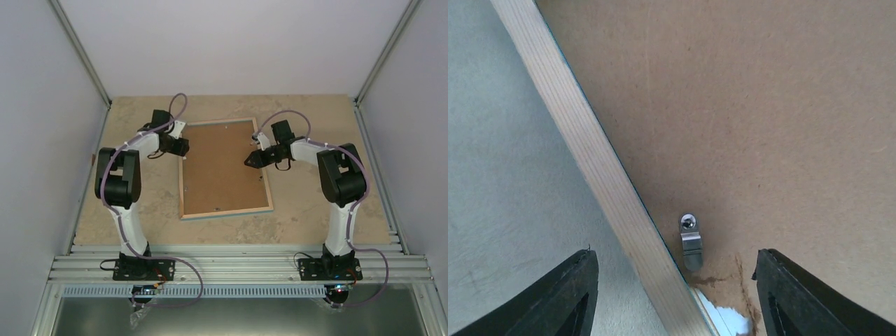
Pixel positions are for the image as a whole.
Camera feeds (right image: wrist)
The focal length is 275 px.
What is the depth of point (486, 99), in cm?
12.1
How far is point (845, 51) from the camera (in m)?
0.139
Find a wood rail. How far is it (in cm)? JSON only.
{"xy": [582, 147], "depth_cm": 10.5}
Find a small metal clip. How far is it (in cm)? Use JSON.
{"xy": [690, 245], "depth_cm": 11.6}
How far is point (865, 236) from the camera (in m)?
0.132
